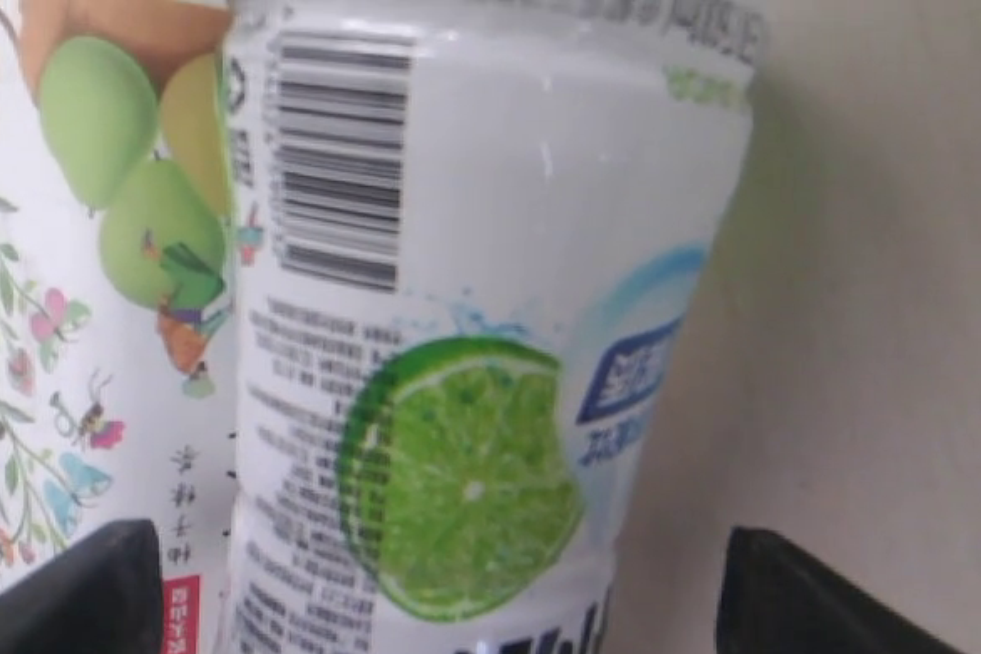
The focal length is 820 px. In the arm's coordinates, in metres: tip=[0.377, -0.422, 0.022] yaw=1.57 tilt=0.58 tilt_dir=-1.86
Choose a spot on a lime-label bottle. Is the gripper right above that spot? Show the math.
Lime-label bottle: pixel (462, 487)
Where the gripper would land: (453, 583)
Error right in the image: about 0.011 m
Error up in the image: about 0.022 m
Image right, in the arm's axes = (cos(yaw), sin(yaw)) = (cos(1.57), sin(1.57)) = (0.001, 1.000)
Image up, in the arm's axes = (-sin(yaw), cos(yaw)) = (-1.000, 0.001)
Move = error right * image right + error up * image up = 0.011 * (0.001, 1.000) + 0.022 * (-1.000, 0.001) = (-0.022, 0.011) m
New position = tip + move = (0.377, -0.422) + (-0.022, 0.011) = (0.355, -0.411) m
Length of the move = sqrt((-0.022)^2 + 0.011^2) = 0.025 m
Lined up (within 0.02 m)? 0.025 >= 0.02, so no
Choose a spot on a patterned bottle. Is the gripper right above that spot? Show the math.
Patterned bottle: pixel (59, 285)
Where the gripper would land: (453, 583)
Error right in the image: about -0.062 m
Error up in the image: about 0.041 m
Image right, in the arm's axes = (cos(yaw), sin(yaw)) = (cos(1.57), sin(1.57)) = (0.001, 1.000)
Image up, in the arm's axes = (-sin(yaw), cos(yaw)) = (-1.000, 0.001)
Move = error right * image right + error up * image up = -0.062 * (0.001, 1.000) + 0.041 * (-1.000, 0.001) = (-0.041, -0.062) m
New position = tip + move = (0.377, -0.422) + (-0.041, -0.062) = (0.336, -0.484) m
Length of the move = sqrt((-0.041)^2 + (-0.062)^2) = 0.074 m
Lined up (within 0.02 m)? 0.074 >= 0.02, so no
